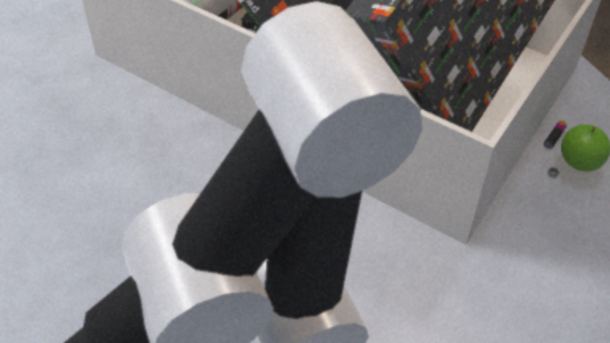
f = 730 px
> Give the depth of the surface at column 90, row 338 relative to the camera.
About 483 mm.
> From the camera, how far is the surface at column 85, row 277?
About 832 mm.
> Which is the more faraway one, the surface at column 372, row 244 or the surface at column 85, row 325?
The surface at column 372, row 244.
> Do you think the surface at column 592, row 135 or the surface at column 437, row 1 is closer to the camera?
The surface at column 437, row 1.
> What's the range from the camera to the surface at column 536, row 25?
About 912 mm.
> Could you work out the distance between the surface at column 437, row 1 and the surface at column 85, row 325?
About 479 mm.
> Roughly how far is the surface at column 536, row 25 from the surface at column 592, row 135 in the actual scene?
About 158 mm.
